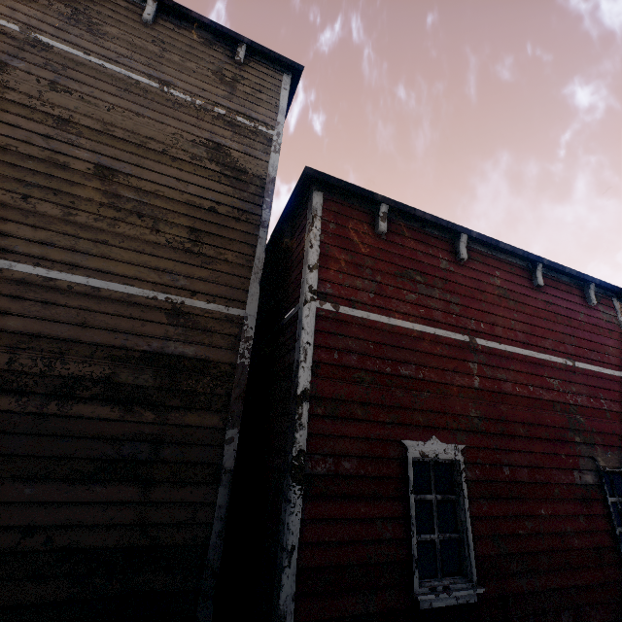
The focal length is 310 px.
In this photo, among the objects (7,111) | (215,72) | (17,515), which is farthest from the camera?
(215,72)

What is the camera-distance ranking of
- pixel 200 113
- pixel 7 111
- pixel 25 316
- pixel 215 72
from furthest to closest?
pixel 215 72
pixel 200 113
pixel 7 111
pixel 25 316

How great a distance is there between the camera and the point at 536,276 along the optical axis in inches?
257

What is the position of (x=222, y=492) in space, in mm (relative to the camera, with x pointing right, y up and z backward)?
(-1113, -2269, -3893)

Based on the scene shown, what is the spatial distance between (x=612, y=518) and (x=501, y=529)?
2.48 meters

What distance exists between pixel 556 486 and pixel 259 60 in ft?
32.6

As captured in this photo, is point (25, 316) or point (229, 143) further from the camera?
point (229, 143)

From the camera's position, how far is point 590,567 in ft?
15.1

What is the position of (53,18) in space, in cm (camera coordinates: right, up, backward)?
(-439, 499, -531)

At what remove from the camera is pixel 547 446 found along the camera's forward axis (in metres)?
5.09

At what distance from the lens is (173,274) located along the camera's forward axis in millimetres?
4617

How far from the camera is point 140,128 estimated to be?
5215mm

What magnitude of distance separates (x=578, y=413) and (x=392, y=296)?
426 centimetres

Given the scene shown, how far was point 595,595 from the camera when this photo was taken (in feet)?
14.6

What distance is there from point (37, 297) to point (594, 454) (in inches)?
351

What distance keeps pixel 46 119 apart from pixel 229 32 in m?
4.21

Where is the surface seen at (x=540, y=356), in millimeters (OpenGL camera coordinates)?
(4281, -842, -5793)

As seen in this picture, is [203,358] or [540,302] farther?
[540,302]

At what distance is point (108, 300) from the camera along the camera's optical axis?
4.16 m

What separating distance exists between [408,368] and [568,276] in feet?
17.5

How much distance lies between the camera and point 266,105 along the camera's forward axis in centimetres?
658

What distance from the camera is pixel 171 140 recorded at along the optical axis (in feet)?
17.6

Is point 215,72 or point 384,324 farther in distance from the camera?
point 215,72
